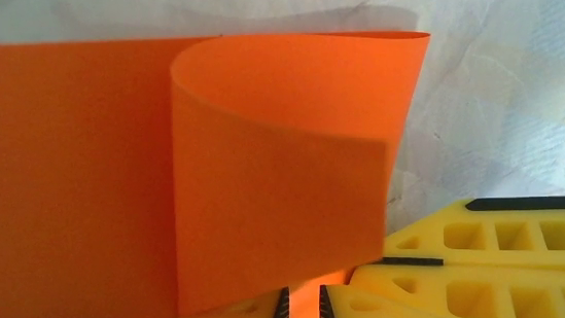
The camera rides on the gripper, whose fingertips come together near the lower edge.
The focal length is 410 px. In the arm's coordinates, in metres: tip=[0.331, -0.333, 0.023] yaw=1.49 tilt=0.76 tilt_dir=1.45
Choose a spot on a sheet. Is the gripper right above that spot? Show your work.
Sheet: pixel (284, 171)
Going straight down, the gripper lands at: (298, 301)
Offset right in the picture ~ -0.005 m
Offset up in the picture ~ 0.038 m
Picture right, in the arm's axes = (cos(yaw), sin(yaw)) = (cos(1.49), sin(1.49)) = (0.081, 0.997)
Picture up, in the arm's axes = (-sin(yaw), cos(yaw)) = (-0.997, 0.081)
Move = offset right * picture right + offset up * picture up = -0.005 * (0.081, 0.997) + 0.038 * (-0.997, 0.081) = (-0.038, -0.002) m
Target = tip + move = (0.331, -0.333) + (-0.038, -0.002) = (0.293, -0.335) m
Distance to move = sqrt((-0.038)**2 + (-0.002)**2) = 0.038 m
Lined up (within 0.02 m)? 0.038 >= 0.02, so no
